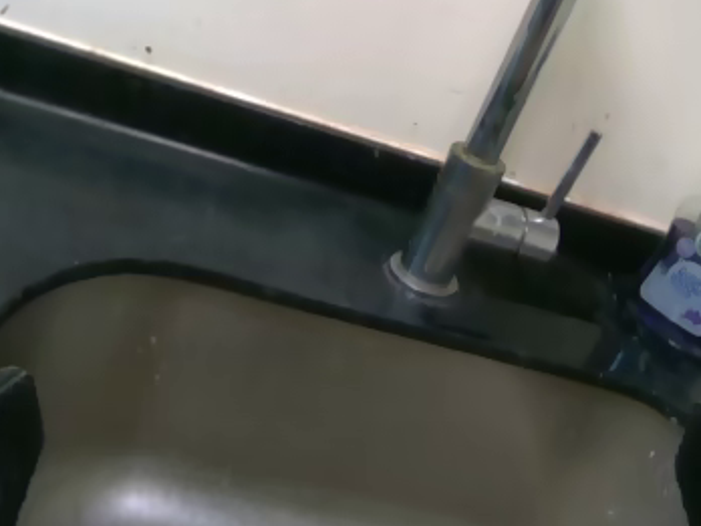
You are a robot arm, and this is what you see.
can u tell if the faucet @ (448, 224) is left or right of gripper Right.
What is the forward (approach-axis) distance from the jaw tips to the faucet @ (448, 224)? 24.5 cm.
